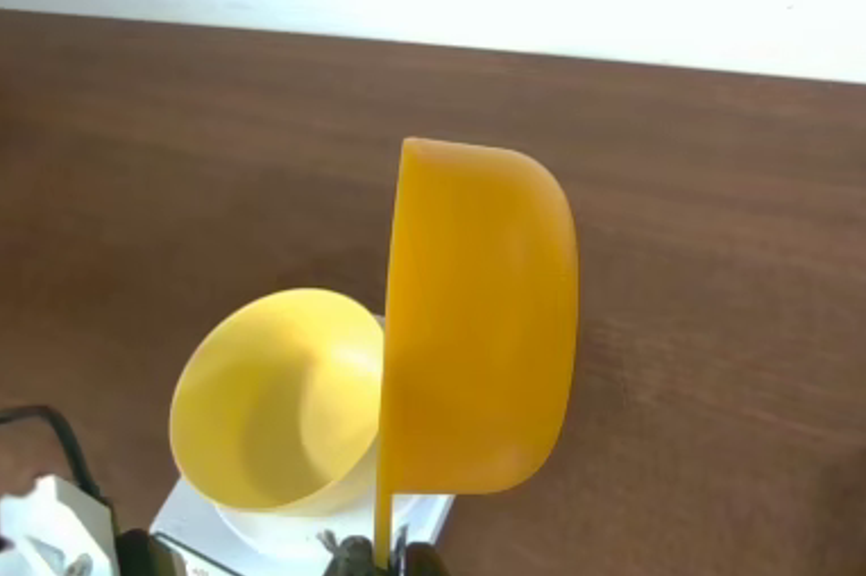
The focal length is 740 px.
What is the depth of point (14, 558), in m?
0.216
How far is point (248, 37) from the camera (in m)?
0.693
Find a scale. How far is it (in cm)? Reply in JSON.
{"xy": [255, 556], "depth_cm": 38.5}
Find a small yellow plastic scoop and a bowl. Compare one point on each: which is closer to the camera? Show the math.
Small yellow plastic scoop: pixel (481, 311), depth ≈ 10.1 cm
Bowl: pixel (275, 400), depth ≈ 41.1 cm
Depths: 10.1 < 41.1
Closer: small yellow plastic scoop
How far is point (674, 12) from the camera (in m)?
0.482
